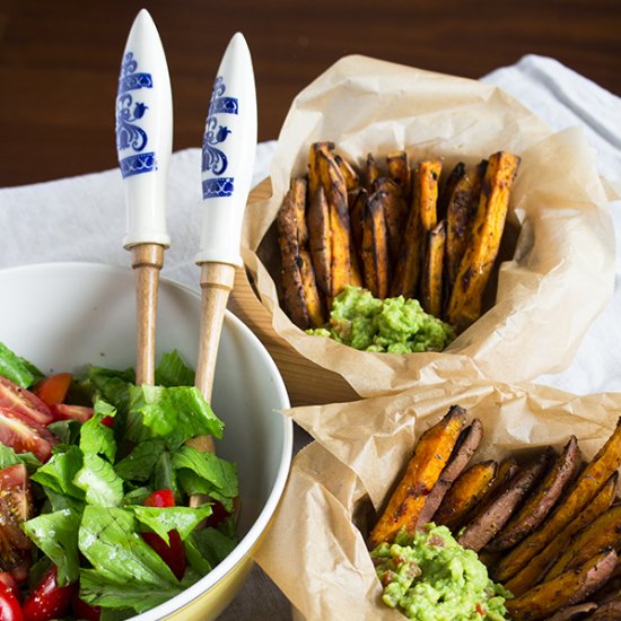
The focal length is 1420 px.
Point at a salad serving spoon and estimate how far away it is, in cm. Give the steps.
Location: (222, 195)
Edge pixels: (206, 399), (239, 33)
Apparent span = sqrt((239 - 206)**2 + (399 - 33)**2) = 367 px
Physical span ~ 17.1 cm
Distance = focal length * physical span / apparent span = 1420 * 17.1 / 367 = 66.2 cm
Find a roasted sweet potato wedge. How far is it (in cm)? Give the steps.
Location: (483, 239)
Edge pixels: (458, 328), (506, 154)
Apparent span = sqrt((506 - 458)**2 + (328 - 154)**2) = 180 px
Physical span ~ 9.3 cm
Distance = focal length * physical span / apparent span = 1420 * 9.3 / 180 = 73.4 cm
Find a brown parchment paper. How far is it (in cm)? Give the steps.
Location: (538, 219)
Edge pixels: (297, 97), (588, 321)
Apparent span = sqrt((588 - 297)**2 + (321 - 97)**2) = 367 px
Physical span ~ 19.5 cm
Distance = focal length * physical span / apparent span = 1420 * 19.5 / 367 = 75.4 cm
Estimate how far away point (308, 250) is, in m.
0.749
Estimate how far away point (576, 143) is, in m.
0.768
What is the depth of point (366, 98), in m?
0.798
